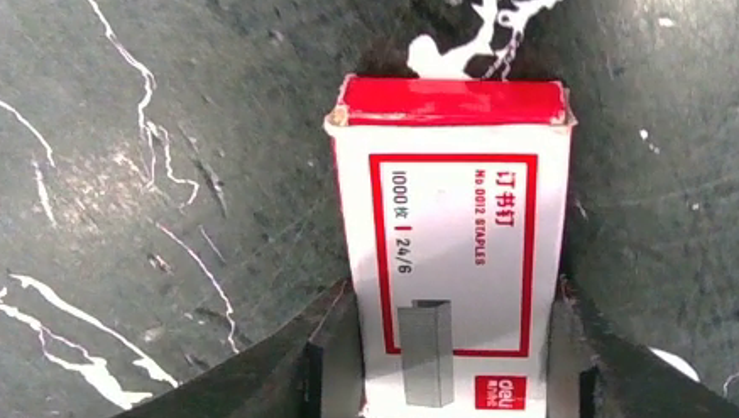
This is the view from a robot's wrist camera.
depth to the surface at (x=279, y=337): 11.2 centimeters
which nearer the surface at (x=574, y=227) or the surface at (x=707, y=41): the surface at (x=707, y=41)
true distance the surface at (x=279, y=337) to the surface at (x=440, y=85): 4.7 centimeters
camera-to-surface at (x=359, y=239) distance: 12.7 centimeters
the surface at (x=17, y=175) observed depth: 14.9 centimeters
